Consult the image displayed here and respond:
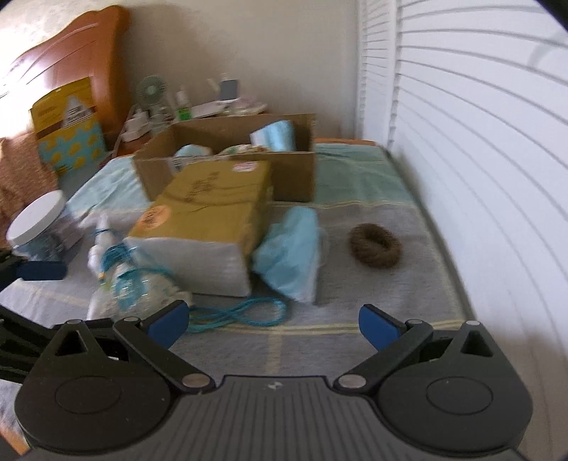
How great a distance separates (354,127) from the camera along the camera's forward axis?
2.915 feet

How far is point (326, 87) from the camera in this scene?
823 mm

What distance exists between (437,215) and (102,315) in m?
0.35

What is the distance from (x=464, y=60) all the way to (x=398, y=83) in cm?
21.2

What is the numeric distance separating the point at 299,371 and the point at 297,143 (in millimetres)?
313

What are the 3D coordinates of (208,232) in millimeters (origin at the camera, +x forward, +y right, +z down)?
(175, -45, -7)

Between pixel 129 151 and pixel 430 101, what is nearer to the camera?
pixel 430 101

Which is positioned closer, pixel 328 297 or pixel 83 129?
pixel 328 297

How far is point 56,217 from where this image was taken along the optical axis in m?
0.23

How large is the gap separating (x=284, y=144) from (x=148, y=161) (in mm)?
171

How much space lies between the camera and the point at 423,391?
4.8 cm

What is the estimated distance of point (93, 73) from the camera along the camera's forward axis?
63.1 centimetres

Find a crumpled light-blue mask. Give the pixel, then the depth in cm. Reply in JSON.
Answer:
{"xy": [291, 248], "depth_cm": 19.1}

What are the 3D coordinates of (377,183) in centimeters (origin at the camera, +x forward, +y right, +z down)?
(31.6, 13.1, -7.7)

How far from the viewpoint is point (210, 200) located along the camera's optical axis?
203 millimetres

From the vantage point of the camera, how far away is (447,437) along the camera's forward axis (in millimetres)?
33

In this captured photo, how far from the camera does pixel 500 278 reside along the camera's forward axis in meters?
0.15

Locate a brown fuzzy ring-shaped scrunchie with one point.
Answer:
[375, 245]

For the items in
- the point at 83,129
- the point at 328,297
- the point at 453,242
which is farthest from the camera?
the point at 83,129
